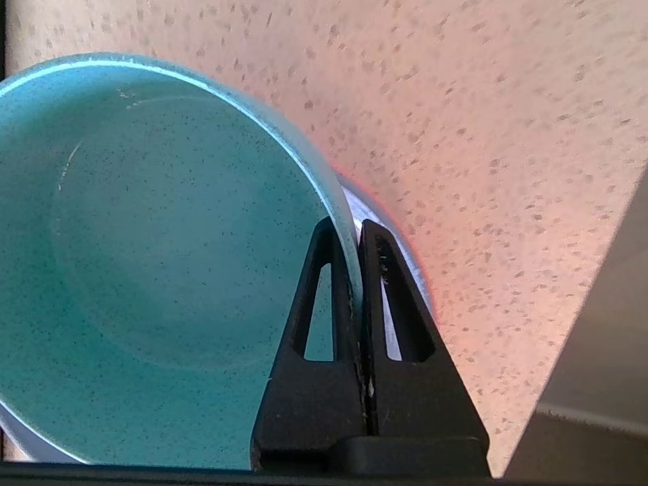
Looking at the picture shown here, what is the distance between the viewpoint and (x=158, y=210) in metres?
0.193

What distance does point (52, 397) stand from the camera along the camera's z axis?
17.8 centimetres

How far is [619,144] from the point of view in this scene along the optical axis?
20.3 centimetres

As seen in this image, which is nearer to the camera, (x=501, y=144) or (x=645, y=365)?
(x=501, y=144)

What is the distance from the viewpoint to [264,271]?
197 millimetres

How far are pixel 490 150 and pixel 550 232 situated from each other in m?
0.051

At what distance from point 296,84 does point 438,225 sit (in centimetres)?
9.0

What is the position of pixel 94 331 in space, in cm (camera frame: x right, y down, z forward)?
(-10.9, 4.2, 20.3)

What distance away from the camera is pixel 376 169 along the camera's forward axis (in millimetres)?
199

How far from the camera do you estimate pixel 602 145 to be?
203mm

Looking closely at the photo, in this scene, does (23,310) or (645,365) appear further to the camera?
(645,365)

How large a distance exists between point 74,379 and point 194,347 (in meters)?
0.053

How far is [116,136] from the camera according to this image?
0.179 meters

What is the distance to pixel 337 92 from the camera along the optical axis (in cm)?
18.8

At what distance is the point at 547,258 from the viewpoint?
21.6 cm

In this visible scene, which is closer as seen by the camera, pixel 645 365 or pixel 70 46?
pixel 70 46

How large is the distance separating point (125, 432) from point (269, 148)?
0.445 feet

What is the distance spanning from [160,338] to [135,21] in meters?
0.141

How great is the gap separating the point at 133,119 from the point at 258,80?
2.12 inches

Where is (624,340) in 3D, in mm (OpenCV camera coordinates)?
(323, 105, 480)

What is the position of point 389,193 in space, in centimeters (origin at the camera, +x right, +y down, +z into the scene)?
(3.0, -2.3, 20.2)
